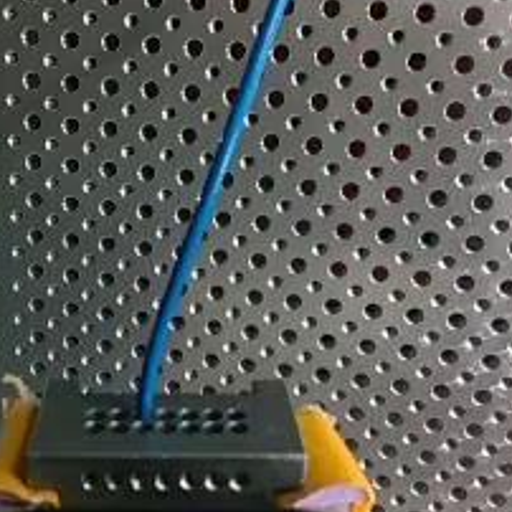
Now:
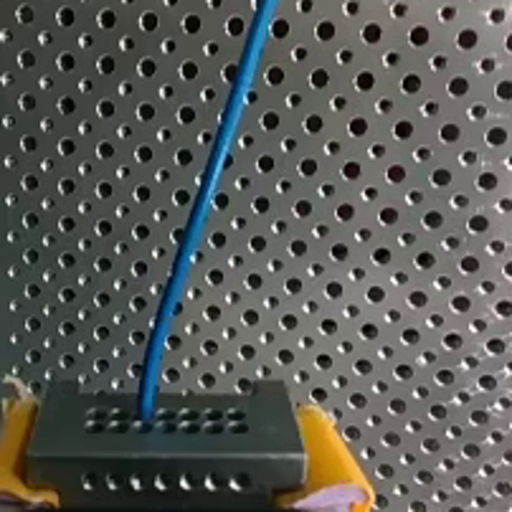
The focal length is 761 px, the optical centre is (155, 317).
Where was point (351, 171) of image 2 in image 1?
[356, 149]
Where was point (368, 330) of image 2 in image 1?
[372, 310]
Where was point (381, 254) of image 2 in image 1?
[386, 234]
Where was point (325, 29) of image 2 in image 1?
[331, 6]
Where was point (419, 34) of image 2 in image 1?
[425, 11]
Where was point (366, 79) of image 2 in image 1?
[371, 57]
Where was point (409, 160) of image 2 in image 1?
[414, 138]
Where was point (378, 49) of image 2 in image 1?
[385, 26]
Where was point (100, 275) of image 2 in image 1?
[104, 254]
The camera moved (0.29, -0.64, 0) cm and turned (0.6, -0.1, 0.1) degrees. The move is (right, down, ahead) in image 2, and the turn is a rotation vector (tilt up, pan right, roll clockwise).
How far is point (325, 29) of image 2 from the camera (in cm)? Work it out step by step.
In image 1: (331, 6)
Lens distortion: small
Without the rotation = (331, 6) rotated by (-0.6, 0.1, -0.1) degrees = (331, 15)
Disparity in y = 15 - 29 = -14 px
Pixels from centre = 15 - 317 = -302 px
Depth = (focal length * move down - pixels from centre * move ahead) / disparity = (761 * (-0.64) - (-302) * 0) / (-14) = (-487.04 - 0) / (-14) = -487.04 / (-14) = 34.8 cm
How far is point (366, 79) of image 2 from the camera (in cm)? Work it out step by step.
In image 1: (371, 57)
Lens distortion: small
Without the rotation = (371, 57) rotated by (-0.6, 0.1, -0.1) degrees = (371, 65)
Disparity in y = 65 - 79 = -14 px
Pixels from centre = 65 - 317 = -252 px
Depth = (focal length * move down - pixels from centre * move ahead) / disparity = (761 * (-0.64) - (-252) * 0) / (-14) = (-487.04 - 0) / (-14) = -487.04 / (-14) = 34.8 cm
